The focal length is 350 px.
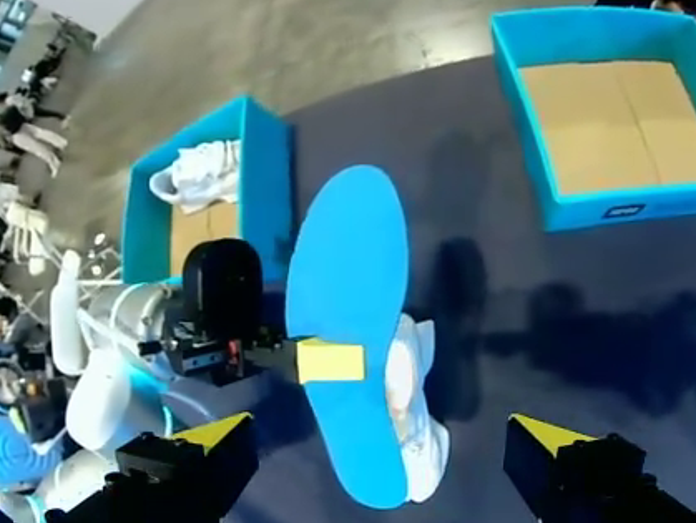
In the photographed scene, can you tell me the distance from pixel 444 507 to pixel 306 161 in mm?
644

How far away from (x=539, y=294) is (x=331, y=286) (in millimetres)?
345

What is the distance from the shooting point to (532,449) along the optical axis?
8.1cm

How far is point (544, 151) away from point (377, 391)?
0.31 meters

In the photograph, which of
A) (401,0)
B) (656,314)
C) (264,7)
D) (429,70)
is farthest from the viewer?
(264,7)

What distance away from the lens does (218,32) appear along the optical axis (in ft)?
7.29

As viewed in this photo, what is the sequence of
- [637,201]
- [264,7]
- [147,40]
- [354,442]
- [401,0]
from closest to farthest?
[354,442] → [637,201] → [401,0] → [264,7] → [147,40]

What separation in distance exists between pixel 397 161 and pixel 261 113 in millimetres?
256

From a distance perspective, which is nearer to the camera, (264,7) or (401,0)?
(401,0)

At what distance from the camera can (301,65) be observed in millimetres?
1748

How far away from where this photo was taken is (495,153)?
486 mm

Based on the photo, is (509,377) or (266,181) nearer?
(509,377)

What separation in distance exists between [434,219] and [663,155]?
0.40m

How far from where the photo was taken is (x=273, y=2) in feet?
6.60

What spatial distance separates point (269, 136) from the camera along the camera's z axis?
23.11 inches

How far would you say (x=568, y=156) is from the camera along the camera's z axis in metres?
0.43

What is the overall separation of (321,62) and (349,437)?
191.1cm

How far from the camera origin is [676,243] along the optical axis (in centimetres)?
34.4

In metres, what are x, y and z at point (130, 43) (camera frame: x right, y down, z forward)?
(-2.818, -2.811, 3.160)

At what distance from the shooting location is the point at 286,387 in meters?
0.59

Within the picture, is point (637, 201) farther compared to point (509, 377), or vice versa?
point (509, 377)

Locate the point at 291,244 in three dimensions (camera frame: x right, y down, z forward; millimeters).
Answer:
(-99, -30, 606)

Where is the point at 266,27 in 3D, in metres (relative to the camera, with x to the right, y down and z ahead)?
(-0.591, -1.609, 1.964)
